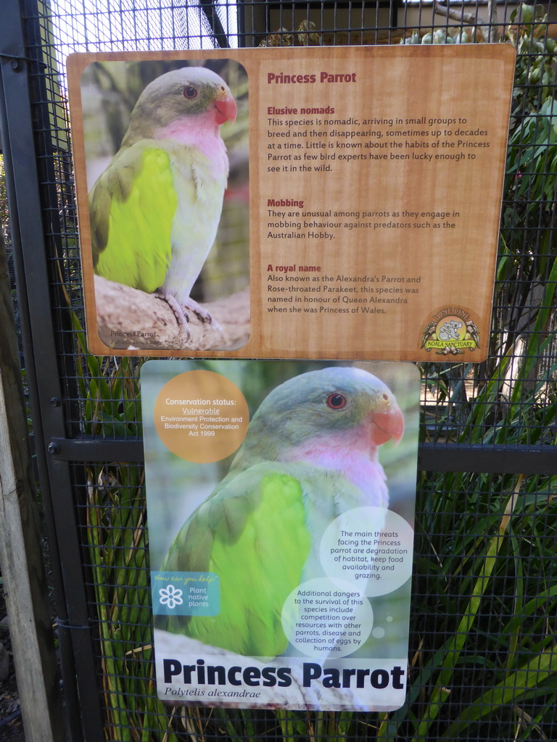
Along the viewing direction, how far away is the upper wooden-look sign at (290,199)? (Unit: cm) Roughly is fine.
The camera is 76 centimetres from the upper wooden-look sign at (290,199).

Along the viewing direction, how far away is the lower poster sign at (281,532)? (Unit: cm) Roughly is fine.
The camera is 83 centimetres from the lower poster sign at (281,532).

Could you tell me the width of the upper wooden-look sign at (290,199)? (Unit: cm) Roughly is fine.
roughly 40 centimetres

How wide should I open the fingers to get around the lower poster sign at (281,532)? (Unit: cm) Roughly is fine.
Somewhere near 27 centimetres.

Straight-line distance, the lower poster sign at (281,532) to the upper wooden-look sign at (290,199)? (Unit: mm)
Roughly 339 millimetres.

